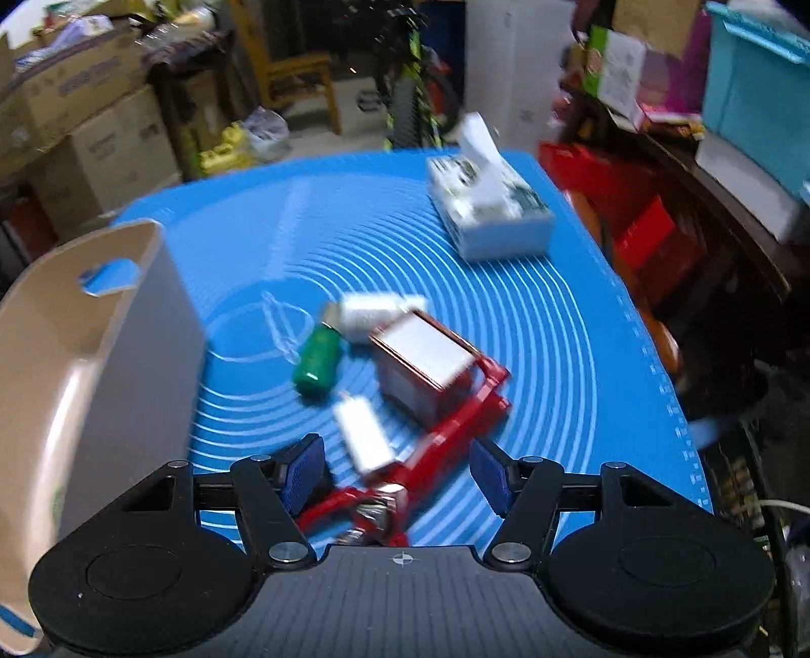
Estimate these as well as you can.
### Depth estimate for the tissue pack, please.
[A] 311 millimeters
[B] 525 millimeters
A

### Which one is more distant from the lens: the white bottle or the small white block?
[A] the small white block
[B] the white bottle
B

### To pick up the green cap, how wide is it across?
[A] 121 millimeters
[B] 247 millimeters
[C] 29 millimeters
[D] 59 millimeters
C

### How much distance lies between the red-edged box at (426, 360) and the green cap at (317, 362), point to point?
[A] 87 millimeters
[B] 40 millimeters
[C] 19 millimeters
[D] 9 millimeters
A

